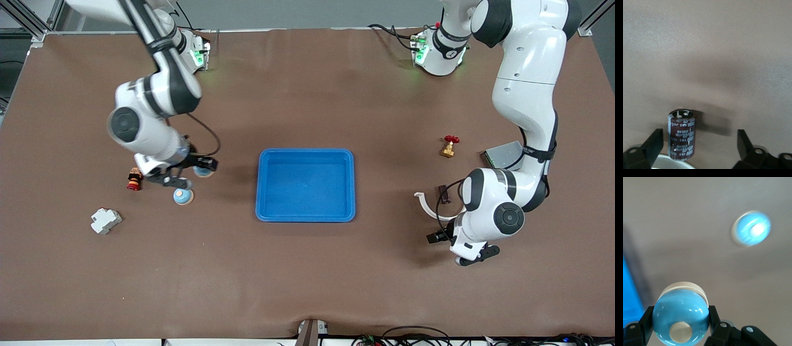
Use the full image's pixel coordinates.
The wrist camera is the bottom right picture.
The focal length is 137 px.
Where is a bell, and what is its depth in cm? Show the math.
Location: (681, 316)
Endpoints: (652, 313), (709, 313)
Apparent span = 709 - 652 = 57 px
Actual span ~ 5.3 cm
Distance from the camera = focal length * actual span / apparent span = 137 * 5.3 / 57 = 12.7 cm
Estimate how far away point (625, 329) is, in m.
0.11
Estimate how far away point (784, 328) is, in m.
0.33
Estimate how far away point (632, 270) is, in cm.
31.5
